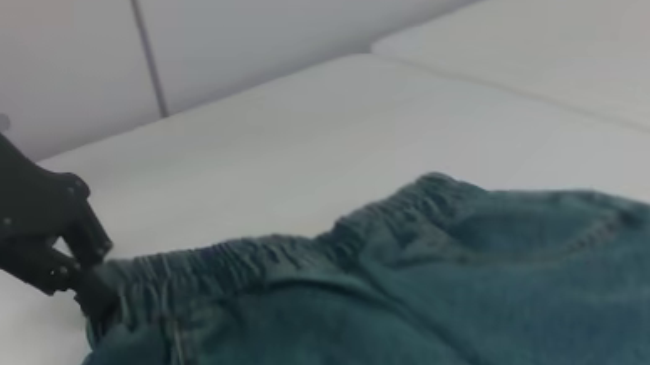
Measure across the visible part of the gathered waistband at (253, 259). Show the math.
Physical size ≈ 21.1 cm
Edge pixels: (121, 296), (478, 197)
Size in pixels = √((478 - 121)² + (296 - 197)²) = 370 px
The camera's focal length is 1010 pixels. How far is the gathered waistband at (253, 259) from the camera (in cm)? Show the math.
Depth = focal length · physical size / size in pixels = 1010 · 21.1 / 370 = 57.6 cm
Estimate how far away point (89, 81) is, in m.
0.861
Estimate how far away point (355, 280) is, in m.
0.531
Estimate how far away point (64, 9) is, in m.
0.827
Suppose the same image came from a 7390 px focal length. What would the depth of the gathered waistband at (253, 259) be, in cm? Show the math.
Depth = focal length · physical size / size in pixels = 7390 · 21.1 / 370 = 421.4 cm
